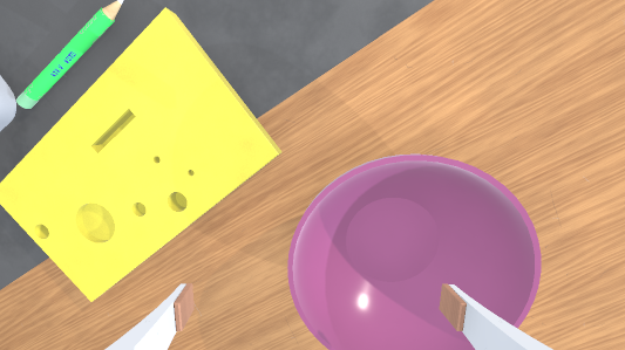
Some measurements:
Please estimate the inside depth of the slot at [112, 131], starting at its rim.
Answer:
0.010 m
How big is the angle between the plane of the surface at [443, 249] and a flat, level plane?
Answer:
37 deg
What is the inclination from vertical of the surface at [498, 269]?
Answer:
27 deg
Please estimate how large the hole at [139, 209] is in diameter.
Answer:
0.010 m
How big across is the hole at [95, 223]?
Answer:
0.030 m
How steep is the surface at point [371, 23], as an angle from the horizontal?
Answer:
0 deg
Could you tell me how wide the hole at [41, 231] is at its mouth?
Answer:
0.012 m
